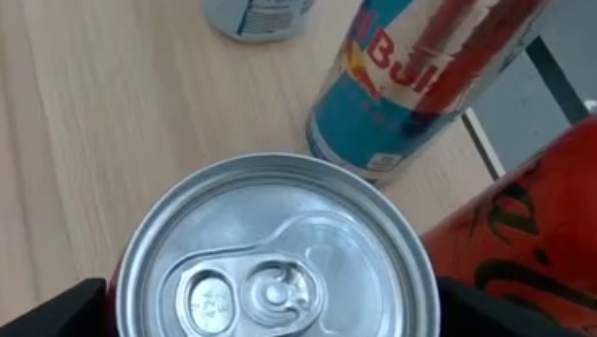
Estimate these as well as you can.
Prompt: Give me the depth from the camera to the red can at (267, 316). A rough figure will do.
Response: The depth is 3 inches.

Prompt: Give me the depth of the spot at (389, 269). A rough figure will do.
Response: The depth is 4 inches.

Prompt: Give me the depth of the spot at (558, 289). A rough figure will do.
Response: The depth is 5 inches.

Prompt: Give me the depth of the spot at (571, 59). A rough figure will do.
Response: The depth is 63 inches.

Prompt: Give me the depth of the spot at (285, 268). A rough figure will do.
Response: The depth is 4 inches.

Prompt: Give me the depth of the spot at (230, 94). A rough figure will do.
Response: The depth is 10 inches.

